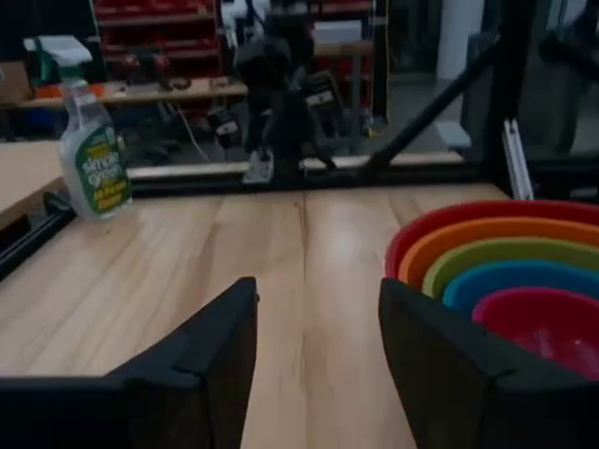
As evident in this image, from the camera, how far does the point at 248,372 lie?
8.9cm

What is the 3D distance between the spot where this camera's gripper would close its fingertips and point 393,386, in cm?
26.3

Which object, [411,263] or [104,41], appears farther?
[104,41]

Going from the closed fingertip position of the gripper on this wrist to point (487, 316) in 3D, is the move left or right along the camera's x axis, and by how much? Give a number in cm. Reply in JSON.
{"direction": "right", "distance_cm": 13.7}

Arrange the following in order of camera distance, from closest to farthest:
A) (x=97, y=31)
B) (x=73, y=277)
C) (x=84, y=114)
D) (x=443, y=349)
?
(x=443, y=349)
(x=73, y=277)
(x=84, y=114)
(x=97, y=31)

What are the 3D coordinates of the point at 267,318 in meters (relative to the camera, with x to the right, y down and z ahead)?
(-0.034, 0.099, 0.423)

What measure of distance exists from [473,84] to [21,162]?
36.61 inches

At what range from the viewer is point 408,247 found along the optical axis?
339mm

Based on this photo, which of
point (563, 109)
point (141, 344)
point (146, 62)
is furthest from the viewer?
point (146, 62)

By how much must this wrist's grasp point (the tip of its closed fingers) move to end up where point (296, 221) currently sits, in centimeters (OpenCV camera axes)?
(-1.3, -2.5, 51.7)

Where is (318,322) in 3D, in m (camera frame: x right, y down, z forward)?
(0.019, 0.100, 0.414)

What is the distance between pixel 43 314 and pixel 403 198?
0.54 metres

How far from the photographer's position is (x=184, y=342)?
0.222 feet

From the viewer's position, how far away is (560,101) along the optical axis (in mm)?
1693

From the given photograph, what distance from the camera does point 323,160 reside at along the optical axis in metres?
0.76

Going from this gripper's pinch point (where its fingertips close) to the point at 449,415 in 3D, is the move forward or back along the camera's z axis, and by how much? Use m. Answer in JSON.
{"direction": "back", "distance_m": 0.038}

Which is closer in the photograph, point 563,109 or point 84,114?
point 84,114

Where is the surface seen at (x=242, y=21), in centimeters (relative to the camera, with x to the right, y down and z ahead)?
(-36.2, -128.3, 254.9)

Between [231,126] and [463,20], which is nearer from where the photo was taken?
[231,126]

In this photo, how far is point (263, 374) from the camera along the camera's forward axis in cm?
35.4

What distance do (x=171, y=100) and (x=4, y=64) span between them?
1.11 metres

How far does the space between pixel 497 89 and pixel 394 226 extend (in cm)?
29.5

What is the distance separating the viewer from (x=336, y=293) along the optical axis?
456mm

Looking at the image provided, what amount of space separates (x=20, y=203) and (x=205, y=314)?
735mm

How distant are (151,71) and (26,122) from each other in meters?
1.07

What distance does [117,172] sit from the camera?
0.68 metres

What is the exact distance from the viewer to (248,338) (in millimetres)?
86
